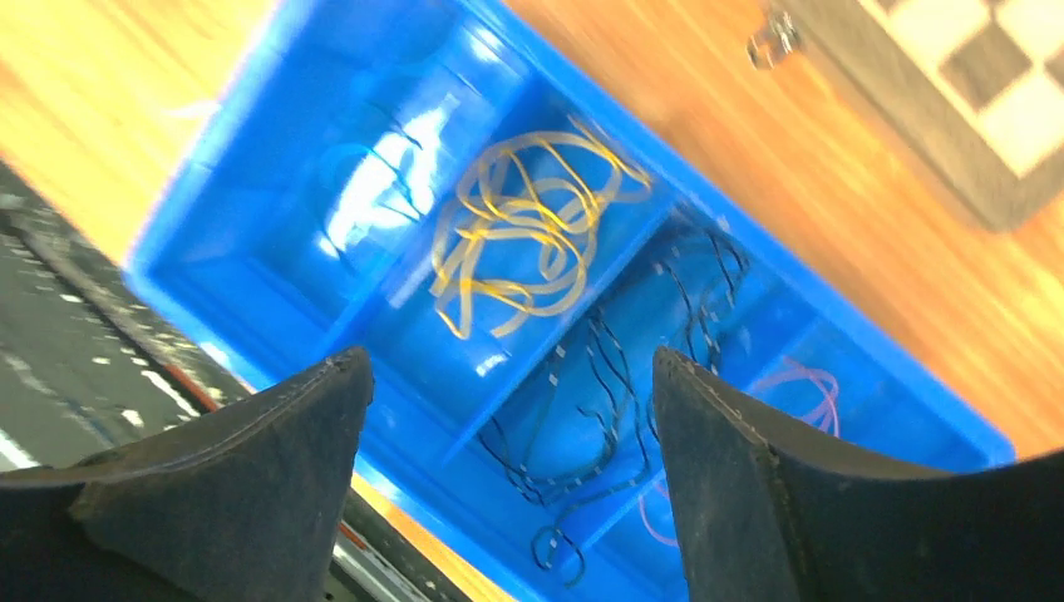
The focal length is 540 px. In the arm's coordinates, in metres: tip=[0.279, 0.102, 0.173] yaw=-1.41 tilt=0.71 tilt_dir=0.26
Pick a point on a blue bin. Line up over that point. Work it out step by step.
Blue bin: at (356, 220)
Where the gripper would land: (542, 281)
Gap right in the image ≈ -0.107 m
Gap up in the image ≈ 0.035 m
Image right, in the arm's axes = (cos(yaw), sin(yaw)) = (cos(-1.41), sin(-1.41)) = (0.160, -0.987)
Image up, in the arm's axes = (-sin(yaw), cos(yaw)) = (0.987, 0.160)
Move = gap right * image right + gap up * image up = -0.107 * (0.160, -0.987) + 0.035 * (0.987, 0.160) = (0.017, 0.111) m
Goal = tip + move = (0.279, 0.102) + (0.017, 0.111) = (0.296, 0.213) m
Distance to move = sqrt(0.017^2 + 0.111^2) = 0.112 m
Lined up already (within 0.02 m)? 0.112 >= 0.02, so no
